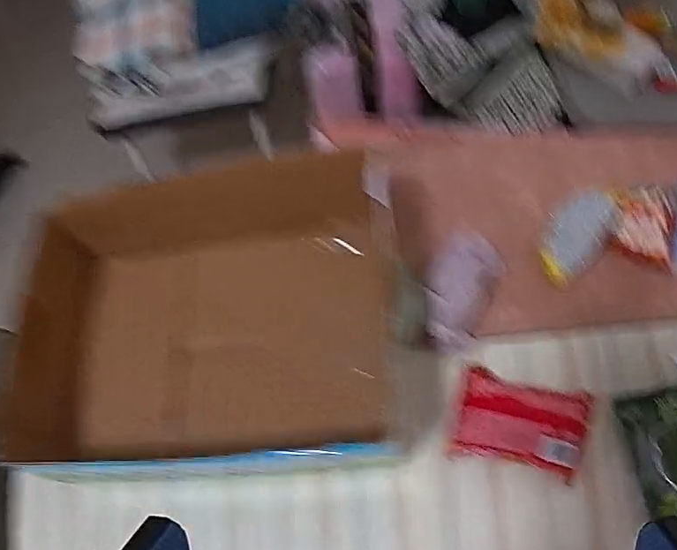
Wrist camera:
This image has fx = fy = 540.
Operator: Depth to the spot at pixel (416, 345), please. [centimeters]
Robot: About 47.2 cm.
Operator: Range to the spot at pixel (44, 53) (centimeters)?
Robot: Close to 223.9 cm.
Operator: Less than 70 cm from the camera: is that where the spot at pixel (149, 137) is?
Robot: No.
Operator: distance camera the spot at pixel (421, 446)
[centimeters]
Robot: About 42.8 cm.
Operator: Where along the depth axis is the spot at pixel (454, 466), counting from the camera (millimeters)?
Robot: Roughly 415 mm from the viewpoint.
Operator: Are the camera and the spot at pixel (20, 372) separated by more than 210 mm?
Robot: Yes.
